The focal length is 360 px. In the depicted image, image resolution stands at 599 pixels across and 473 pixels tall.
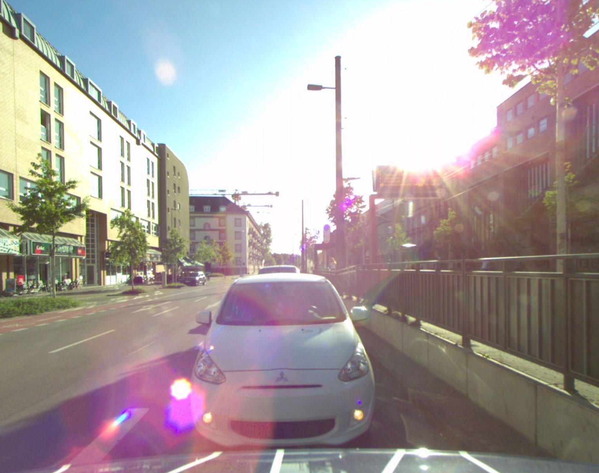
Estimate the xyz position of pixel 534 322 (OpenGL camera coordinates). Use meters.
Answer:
(1.84, -0.69, -2.86)

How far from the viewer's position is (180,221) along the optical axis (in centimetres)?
5848

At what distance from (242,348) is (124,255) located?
26331 mm

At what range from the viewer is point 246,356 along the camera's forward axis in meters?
3.07

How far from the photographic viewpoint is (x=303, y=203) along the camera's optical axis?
147ft

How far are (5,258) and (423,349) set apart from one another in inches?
1073

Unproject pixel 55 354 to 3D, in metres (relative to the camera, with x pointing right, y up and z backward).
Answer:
(-5.26, -2.53, -7.18)

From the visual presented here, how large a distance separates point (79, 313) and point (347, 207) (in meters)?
13.3

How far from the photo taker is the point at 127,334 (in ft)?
30.6

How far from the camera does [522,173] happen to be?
4464cm

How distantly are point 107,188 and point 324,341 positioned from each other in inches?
1474

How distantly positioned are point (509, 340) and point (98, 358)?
23.3 ft

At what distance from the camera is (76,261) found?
30182 mm

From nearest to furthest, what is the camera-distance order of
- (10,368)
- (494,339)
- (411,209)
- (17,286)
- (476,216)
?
(494,339) < (10,368) < (17,286) < (476,216) < (411,209)

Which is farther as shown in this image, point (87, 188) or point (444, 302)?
point (87, 188)

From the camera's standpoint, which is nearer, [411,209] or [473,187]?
[473,187]

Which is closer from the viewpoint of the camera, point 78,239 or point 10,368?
point 10,368

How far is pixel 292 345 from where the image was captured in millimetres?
3296

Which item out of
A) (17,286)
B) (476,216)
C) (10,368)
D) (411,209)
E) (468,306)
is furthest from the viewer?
(411,209)

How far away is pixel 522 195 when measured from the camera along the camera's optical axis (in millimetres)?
44292

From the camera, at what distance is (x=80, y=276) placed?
3049cm

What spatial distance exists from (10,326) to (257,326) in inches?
464

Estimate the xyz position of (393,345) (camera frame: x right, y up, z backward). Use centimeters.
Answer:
(155, -184, -589)
